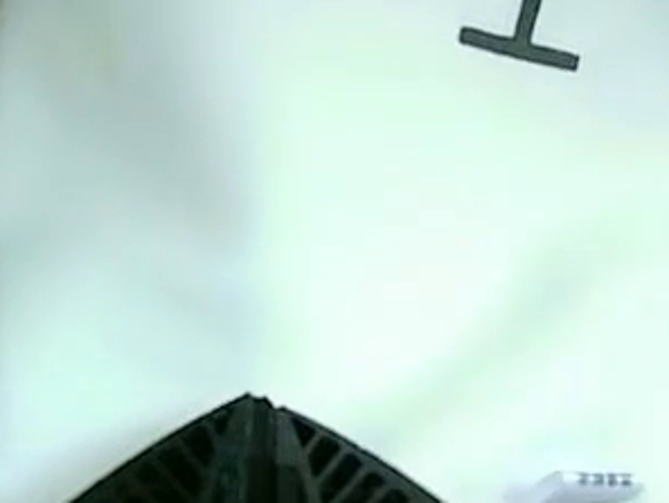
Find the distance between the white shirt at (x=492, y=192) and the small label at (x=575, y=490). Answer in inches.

Around 1.8 inches.

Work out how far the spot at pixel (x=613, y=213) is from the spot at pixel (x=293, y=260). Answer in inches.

Around 1.9 inches.

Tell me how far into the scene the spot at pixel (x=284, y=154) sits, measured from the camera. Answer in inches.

Around 5.6 inches.

